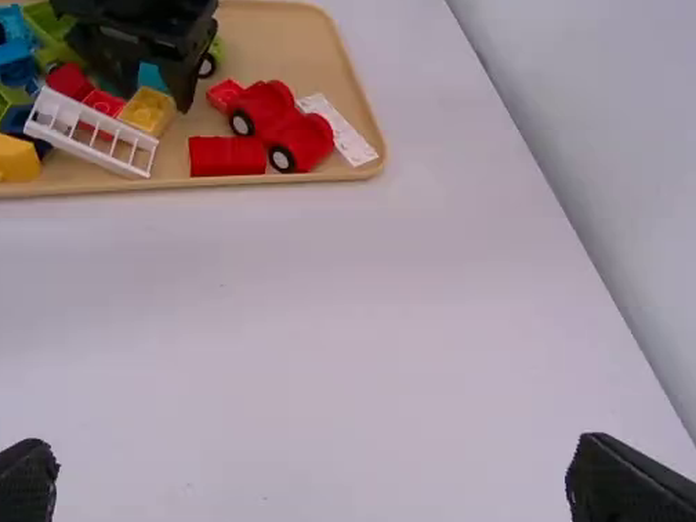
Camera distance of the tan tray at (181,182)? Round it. About 17 in.
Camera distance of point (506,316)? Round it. About 18 in.
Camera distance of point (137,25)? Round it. About 14 in.
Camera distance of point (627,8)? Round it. About 20 in.
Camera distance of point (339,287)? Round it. About 17 in.
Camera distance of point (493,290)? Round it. About 19 in.
